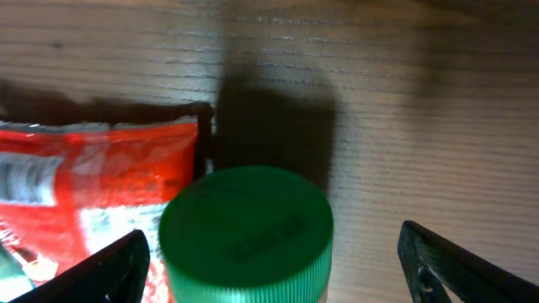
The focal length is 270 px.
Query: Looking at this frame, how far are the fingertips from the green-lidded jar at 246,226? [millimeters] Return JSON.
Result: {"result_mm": 11}
